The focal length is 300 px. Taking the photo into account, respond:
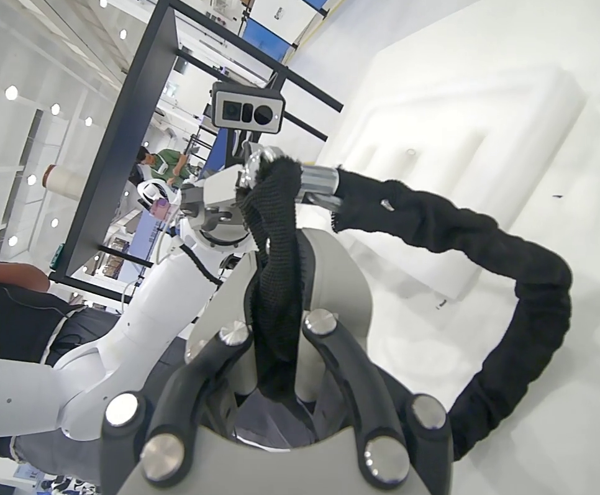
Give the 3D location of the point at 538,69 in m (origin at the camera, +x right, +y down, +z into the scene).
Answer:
(0.190, -0.143, 0.231)

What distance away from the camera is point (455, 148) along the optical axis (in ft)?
0.977

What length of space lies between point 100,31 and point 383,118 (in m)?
5.937

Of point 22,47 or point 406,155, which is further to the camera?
point 22,47

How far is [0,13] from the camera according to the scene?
9.564 ft

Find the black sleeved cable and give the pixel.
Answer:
[539,302]

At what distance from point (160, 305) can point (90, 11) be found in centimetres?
554.3

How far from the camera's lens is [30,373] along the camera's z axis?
0.338 metres

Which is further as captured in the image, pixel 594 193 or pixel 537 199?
pixel 537 199

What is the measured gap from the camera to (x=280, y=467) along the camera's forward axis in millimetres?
56

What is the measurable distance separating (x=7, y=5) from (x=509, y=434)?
5335 millimetres

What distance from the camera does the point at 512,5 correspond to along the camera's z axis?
345 millimetres

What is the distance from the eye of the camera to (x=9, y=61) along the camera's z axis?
331.8 cm

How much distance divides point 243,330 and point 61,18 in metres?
5.479

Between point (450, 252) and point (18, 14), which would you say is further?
point (18, 14)

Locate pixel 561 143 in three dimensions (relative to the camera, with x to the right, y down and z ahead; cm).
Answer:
(21.4, -8.6, 23.8)

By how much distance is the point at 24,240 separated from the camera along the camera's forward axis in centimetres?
435.3

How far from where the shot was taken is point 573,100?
22.8 cm
